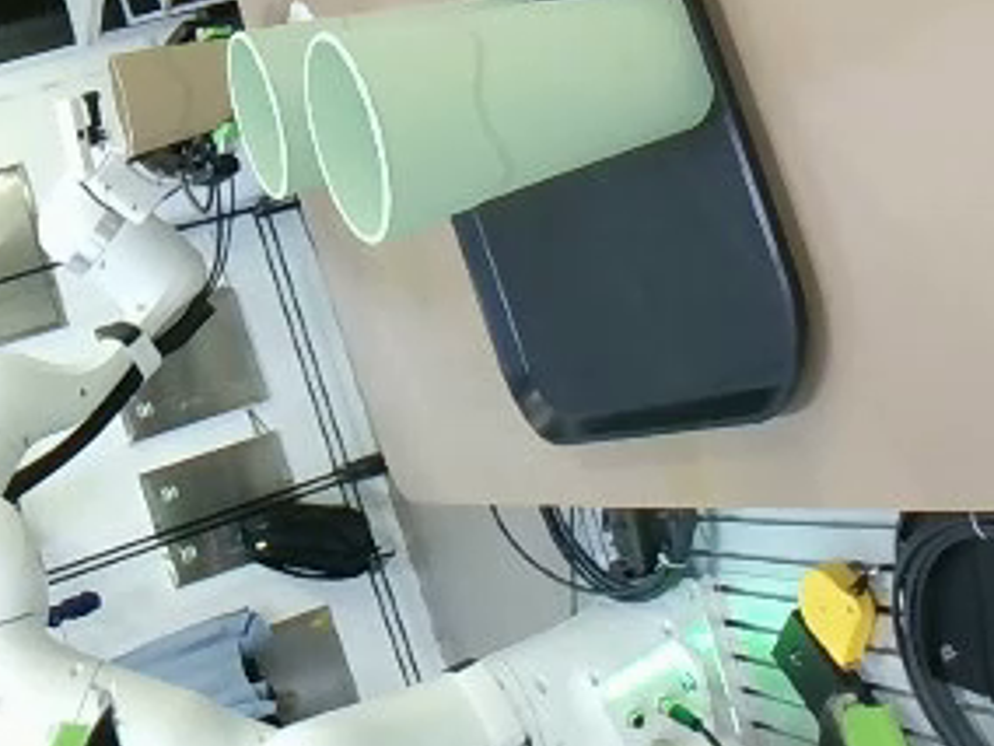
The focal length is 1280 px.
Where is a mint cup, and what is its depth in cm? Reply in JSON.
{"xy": [435, 110], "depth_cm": 47.0}
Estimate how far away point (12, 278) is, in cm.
405.0
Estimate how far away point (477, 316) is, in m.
0.879
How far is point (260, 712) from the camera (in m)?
3.962
